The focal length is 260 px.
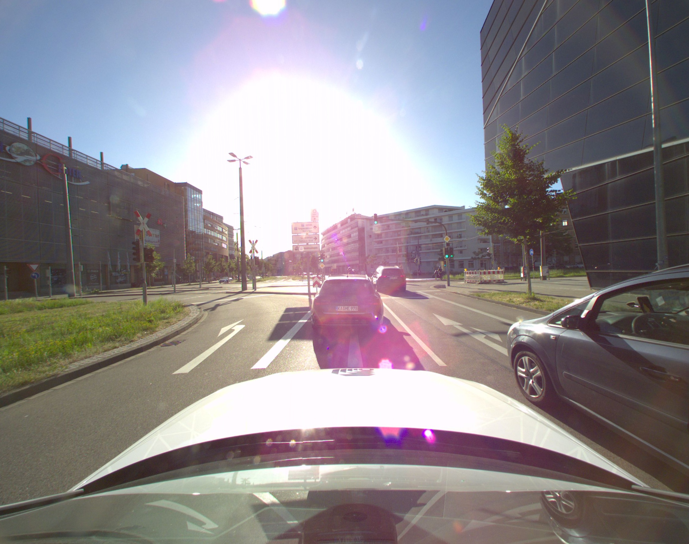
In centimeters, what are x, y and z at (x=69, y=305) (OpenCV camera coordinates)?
(-1758, 219, 1620)

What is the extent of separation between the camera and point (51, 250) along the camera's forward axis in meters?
39.4

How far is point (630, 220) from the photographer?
11.0 meters

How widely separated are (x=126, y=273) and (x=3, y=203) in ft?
61.1

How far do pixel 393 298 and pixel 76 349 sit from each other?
11.7 metres

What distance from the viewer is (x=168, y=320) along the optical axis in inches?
346

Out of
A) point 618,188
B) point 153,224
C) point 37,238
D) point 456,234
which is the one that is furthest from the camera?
point 456,234

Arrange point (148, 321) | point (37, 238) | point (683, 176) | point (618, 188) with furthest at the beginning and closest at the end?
point (37, 238) > point (618, 188) > point (683, 176) > point (148, 321)

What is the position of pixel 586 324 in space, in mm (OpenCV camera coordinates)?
(2070, 470, 2247)

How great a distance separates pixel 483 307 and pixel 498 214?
3987mm

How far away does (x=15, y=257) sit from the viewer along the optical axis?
115 ft

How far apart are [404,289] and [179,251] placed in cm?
7026

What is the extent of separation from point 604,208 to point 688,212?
3.15 metres

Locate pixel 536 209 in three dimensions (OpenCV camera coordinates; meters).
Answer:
(7.26, -2.34, 9.97)

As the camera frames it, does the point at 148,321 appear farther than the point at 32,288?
No

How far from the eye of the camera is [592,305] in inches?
90.8

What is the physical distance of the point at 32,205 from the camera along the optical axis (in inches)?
1463

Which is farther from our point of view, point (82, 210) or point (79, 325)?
point (82, 210)

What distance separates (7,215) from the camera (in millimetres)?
34305

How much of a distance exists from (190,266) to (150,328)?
59.7 meters

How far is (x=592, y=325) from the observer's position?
2305mm

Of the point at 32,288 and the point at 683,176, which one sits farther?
the point at 32,288

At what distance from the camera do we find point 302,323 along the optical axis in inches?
303
